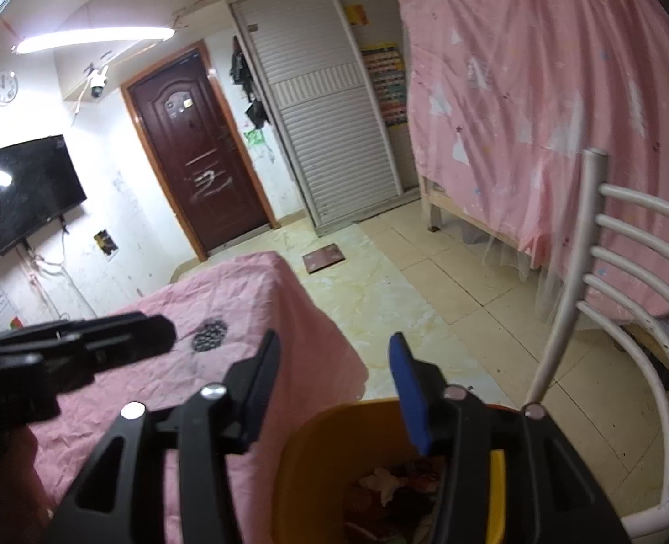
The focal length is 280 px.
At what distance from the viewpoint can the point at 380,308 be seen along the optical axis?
1.30 metres

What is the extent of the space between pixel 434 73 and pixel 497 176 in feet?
1.94

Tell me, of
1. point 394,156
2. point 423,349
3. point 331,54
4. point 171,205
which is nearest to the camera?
point 423,349

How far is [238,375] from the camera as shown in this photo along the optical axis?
8.6cm

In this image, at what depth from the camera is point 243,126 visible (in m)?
2.11

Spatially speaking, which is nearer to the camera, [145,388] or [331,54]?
[145,388]

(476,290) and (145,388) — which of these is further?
(476,290)

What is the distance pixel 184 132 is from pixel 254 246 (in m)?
1.27

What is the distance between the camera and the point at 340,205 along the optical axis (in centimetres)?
207.2

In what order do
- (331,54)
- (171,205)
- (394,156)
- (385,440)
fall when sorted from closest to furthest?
1. (385,440)
2. (331,54)
3. (394,156)
4. (171,205)

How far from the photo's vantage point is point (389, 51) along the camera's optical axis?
160.1 cm

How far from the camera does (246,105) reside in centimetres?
201.4

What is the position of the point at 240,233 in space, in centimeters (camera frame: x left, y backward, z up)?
(91.3, -262.8, 37.3)

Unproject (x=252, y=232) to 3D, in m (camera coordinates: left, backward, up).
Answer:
(0.792, -2.621, 0.377)

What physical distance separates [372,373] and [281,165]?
1976 millimetres

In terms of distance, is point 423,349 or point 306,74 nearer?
point 423,349

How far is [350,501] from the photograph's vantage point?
0.31 metres

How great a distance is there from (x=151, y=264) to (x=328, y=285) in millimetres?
1642

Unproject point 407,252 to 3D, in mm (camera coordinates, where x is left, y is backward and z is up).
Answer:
(-425, -1610, 117)

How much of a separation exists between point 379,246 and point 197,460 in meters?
1.74

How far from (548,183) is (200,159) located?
2.57 metres

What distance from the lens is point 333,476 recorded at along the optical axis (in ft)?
0.97

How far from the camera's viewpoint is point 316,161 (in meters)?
1.86
